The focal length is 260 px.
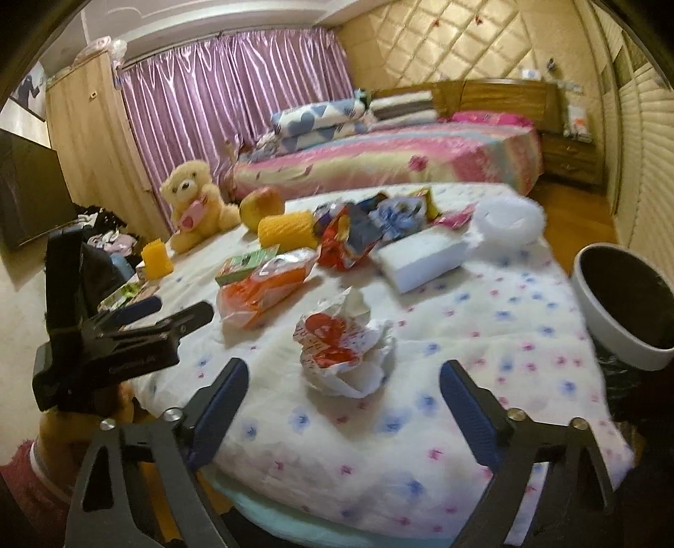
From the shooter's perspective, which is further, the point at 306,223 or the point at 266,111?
the point at 266,111

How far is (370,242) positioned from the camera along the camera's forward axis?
0.245 meters

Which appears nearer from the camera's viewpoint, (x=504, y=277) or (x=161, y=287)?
(x=504, y=277)

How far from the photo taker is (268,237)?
0.306 meters

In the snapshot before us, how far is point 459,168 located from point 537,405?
669 mm

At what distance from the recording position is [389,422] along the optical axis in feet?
0.427

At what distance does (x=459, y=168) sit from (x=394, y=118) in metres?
1.347

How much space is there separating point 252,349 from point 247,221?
0.285 meters

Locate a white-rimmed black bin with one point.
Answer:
(624, 312)

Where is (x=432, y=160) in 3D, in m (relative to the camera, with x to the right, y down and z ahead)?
(0.247, -0.352, 0.617)

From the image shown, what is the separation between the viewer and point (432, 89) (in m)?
1.846

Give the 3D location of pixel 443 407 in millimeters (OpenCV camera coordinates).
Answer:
(57, 66, 128)

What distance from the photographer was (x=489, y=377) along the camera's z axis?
0.438 feet

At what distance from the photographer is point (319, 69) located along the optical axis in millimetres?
2115

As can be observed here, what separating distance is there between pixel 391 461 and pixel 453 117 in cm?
221.8

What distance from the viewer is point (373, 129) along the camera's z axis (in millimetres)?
1650

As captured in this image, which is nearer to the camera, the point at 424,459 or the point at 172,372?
the point at 424,459

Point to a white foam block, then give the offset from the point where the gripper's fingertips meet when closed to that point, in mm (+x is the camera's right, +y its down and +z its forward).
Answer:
(421, 259), offset (65, -61, 78)

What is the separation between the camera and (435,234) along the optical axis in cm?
22.8
